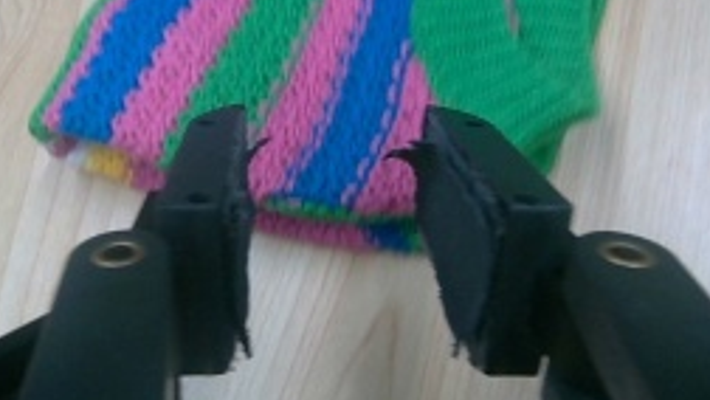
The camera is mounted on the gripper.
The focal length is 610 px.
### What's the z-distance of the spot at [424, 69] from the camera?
151 mm

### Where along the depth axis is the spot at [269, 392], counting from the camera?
140 mm

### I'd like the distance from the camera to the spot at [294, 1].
156 mm

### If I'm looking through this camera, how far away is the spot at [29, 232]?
163 mm

